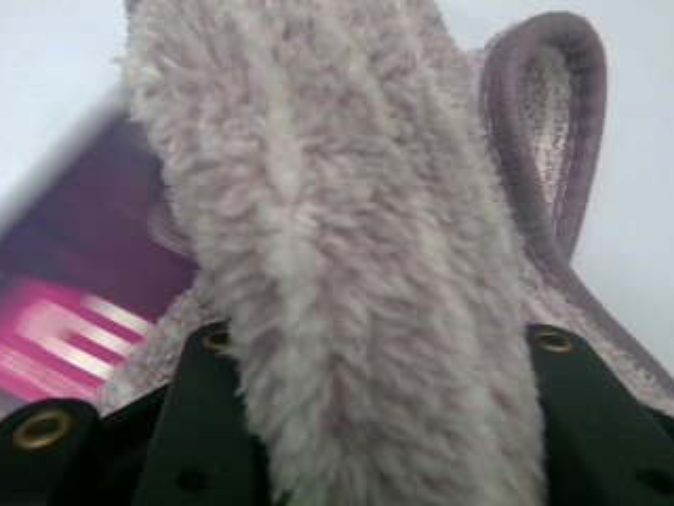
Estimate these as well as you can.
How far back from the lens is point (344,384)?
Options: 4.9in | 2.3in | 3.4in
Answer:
2.3in
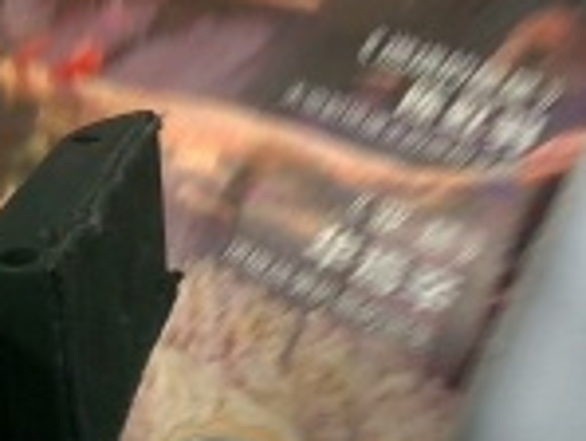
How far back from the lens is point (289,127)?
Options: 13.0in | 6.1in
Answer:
6.1in
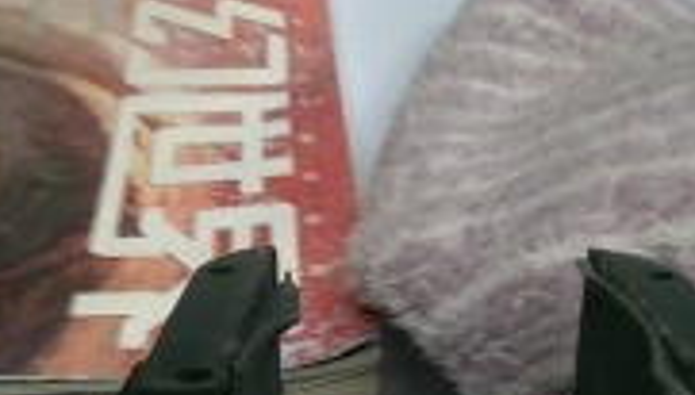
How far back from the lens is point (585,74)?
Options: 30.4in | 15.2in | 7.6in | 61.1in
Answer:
7.6in
